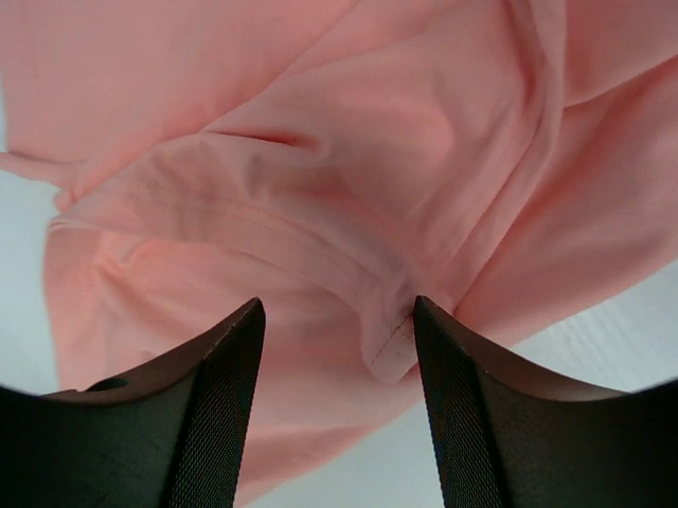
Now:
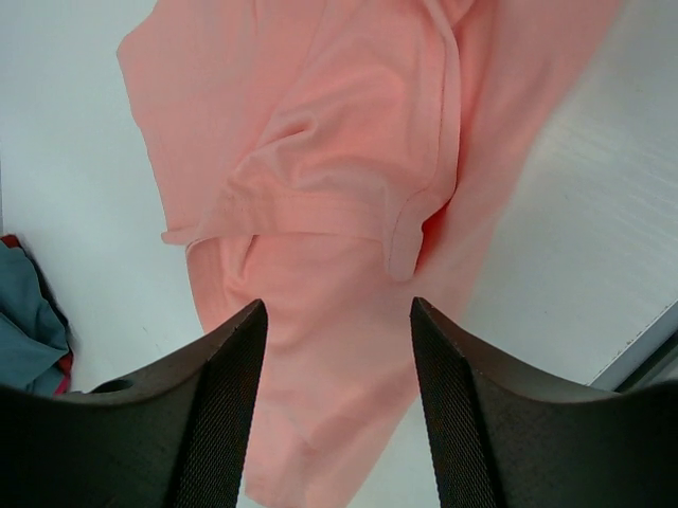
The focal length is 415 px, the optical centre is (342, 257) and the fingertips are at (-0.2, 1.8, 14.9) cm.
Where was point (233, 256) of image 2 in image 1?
[124, 239]
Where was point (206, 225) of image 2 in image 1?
[102, 212]
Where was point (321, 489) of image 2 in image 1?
out of view
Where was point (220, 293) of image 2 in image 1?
[85, 270]
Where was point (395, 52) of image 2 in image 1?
[469, 106]
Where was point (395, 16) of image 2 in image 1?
[491, 59]
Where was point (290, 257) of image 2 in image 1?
[209, 267]
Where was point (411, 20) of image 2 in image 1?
[509, 79]
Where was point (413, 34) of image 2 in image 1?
[503, 97]
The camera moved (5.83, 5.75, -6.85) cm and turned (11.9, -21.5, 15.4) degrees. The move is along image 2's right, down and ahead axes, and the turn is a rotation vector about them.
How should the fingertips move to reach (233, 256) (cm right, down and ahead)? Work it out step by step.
In image 1: (124, 239)
Lens distortion: small
Corrected for the turn = (124, 239) rotated by (-11.9, 21.5, -15.4) degrees = (307, 357)
Parallax in y = 357 − 256 = 101 px
Pixels from centre = 357 − 257 = 100 px
Depth = (focal length × move down − pixels from centre × move ahead) ÷ parallax = (415 × 5.75 − 100 × (-6.85)) ÷ 101 = (2386.25 − (-685)) ÷ 101 = 3071.25 ÷ 101 = 30.4 cm
Right of the camera = (x − centre x) × depth ÷ focal length = (233 − 342) × 30.4 ÷ 415 = -8.0 cm
Down from the camera = (y − centre y) × depth ÷ focal length = (256 − 257) × 30.4 ÷ 415 = -0.1 cm
From the fingertips = (right, down, depth) − fingertips = (-8.0, -0.1, 30.4) − (-0.2, 1.8, 14.9) = (-7.8, -1.9, 15.5) cm
Between the fingers? no
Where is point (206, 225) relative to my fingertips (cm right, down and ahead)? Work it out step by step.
In image 1: (102, 212)
Lens distortion: small
Corrected for the turn = (102, 212) rotated by (-11.9, 21.5, -15.4) degrees = (285, 337)
Parallax in y = 337 − 225 = 112 px
Pixels from centre = 337 − 257 = 80 px
Depth = (focal length × move down − pixels from centre × move ahead) ÷ parallax = (415 × 5.75 − 80 × (-6.85)) ÷ 112 = (2386.25 − (-548)) ÷ 112 = 2934.25 ÷ 112 = 26.2 cm
Right of the camera = (x − centre x) × depth ÷ focal length = (206 − 342) × 26.2 ÷ 415 = -8.6 cm
Down from the camera = (y − centre y) × depth ÷ focal length = (225 − 257) × 26.2 ÷ 415 = -2.0 cm
From the fingertips = (right, down, depth) − fingertips = (-8.6, -2.0, 26.2) − (-0.2, 1.8, 14.9) = (-8.4, -3.8, 11.3) cm
Between the fingers? no
